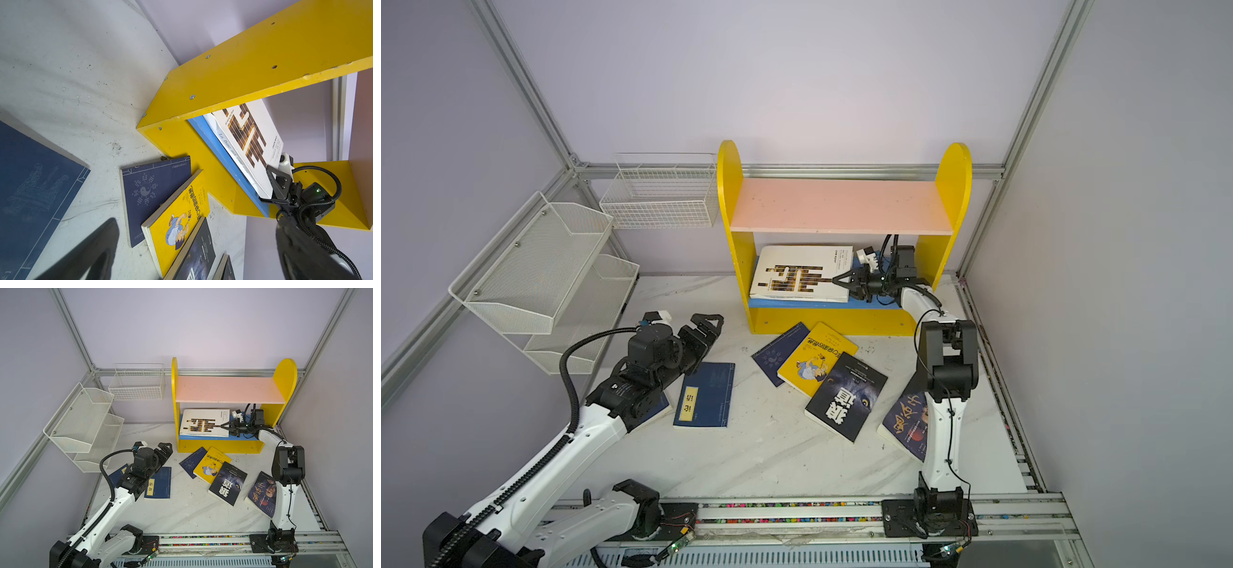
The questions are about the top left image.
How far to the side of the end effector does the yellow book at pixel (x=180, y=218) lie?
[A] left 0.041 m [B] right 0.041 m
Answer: [A]
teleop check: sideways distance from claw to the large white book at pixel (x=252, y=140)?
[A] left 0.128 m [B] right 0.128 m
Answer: [B]
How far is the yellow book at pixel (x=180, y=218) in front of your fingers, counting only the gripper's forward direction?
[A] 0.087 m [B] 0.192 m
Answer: [B]
